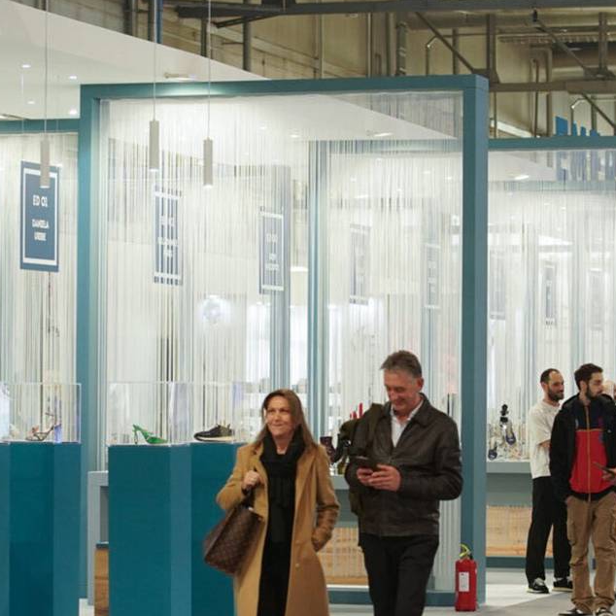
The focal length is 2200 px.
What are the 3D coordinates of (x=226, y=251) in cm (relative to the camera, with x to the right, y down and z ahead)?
(-50, -35, 1354)

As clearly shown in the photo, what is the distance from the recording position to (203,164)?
13.2 meters

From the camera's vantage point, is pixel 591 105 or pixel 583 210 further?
pixel 591 105

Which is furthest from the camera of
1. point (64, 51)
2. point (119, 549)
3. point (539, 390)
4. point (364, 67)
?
point (364, 67)

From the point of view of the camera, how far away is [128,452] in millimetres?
10834

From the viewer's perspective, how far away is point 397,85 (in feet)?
44.9

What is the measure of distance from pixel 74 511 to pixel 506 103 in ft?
58.9

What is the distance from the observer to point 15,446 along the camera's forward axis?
11.7 meters

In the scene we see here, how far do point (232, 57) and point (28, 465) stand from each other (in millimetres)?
11190

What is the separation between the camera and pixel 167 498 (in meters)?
10.8

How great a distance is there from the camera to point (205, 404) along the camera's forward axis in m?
12.7

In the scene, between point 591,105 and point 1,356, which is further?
point 591,105

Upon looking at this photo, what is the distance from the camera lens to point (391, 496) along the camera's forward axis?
322 inches

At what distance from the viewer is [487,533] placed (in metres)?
16.5

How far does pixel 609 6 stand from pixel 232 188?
7120 millimetres

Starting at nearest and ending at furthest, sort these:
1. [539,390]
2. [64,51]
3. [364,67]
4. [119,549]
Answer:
[119,549] → [64,51] → [539,390] → [364,67]

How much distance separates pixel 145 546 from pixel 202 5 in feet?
34.4

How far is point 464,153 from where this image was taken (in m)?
13.7

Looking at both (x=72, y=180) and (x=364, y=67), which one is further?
(x=364, y=67)

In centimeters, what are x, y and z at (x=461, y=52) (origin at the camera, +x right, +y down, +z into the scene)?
(187, -312, 2711)

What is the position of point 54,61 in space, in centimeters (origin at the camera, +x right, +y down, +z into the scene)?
(-157, -152, 1361)

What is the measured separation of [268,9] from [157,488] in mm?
9687

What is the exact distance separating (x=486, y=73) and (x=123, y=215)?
12299mm
